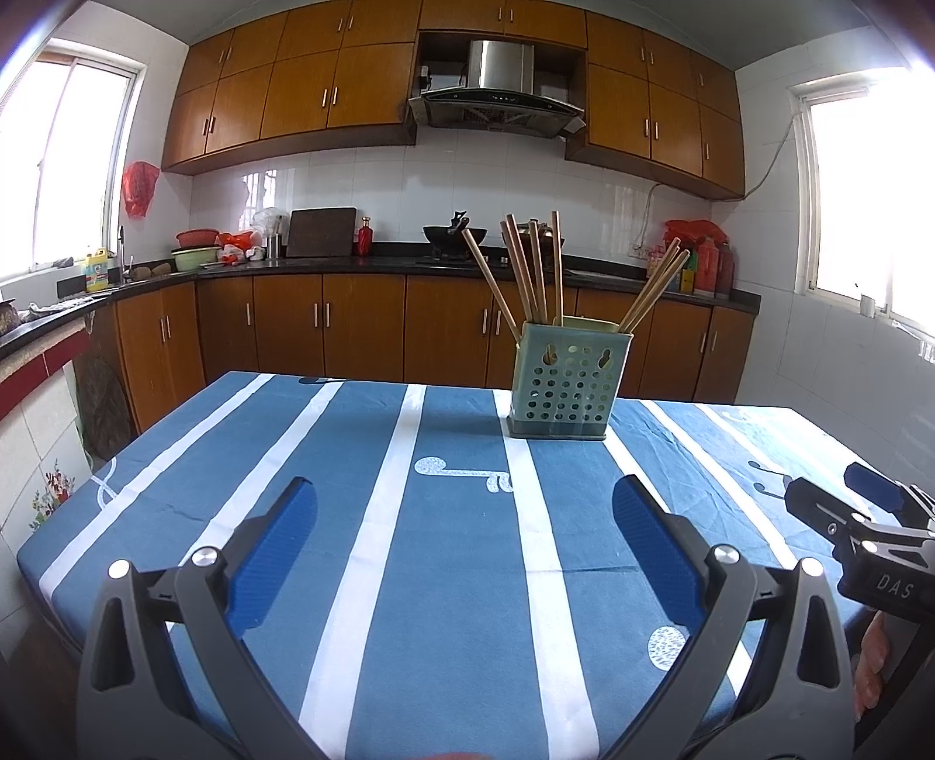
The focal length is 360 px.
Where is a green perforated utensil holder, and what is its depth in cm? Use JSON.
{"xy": [570, 370], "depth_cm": 39.6}
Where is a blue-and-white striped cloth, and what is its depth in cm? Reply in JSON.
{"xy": [466, 597], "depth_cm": 20.9}
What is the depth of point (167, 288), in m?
1.175
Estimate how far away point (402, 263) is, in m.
1.518
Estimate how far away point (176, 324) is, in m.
1.282
